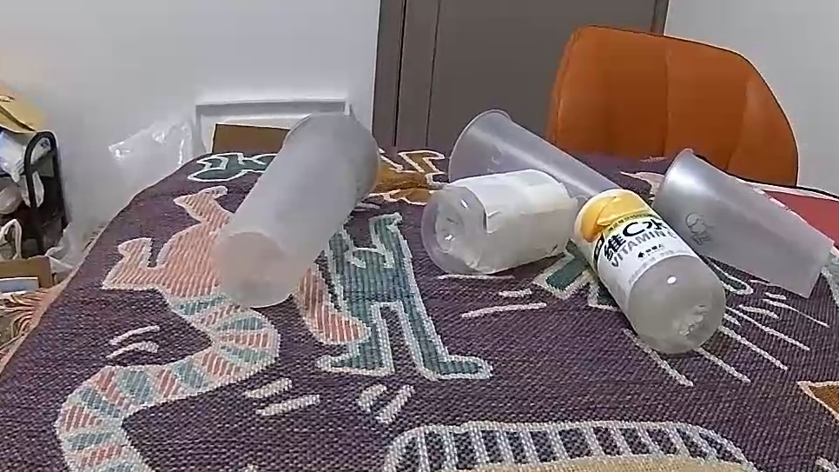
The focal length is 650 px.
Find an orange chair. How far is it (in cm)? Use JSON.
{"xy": [669, 102], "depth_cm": 101.2}
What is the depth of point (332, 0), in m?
1.607
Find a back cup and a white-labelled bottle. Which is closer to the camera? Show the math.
Back cup: pixel (522, 149), depth: about 52.1 cm
White-labelled bottle: pixel (499, 222), depth: about 41.8 cm
Comparison: 41.8 < 52.1
Closer to the camera: white-labelled bottle
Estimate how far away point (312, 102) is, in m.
1.737
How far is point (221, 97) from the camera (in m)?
1.669
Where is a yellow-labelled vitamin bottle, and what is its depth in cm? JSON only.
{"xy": [648, 271], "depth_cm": 37.7}
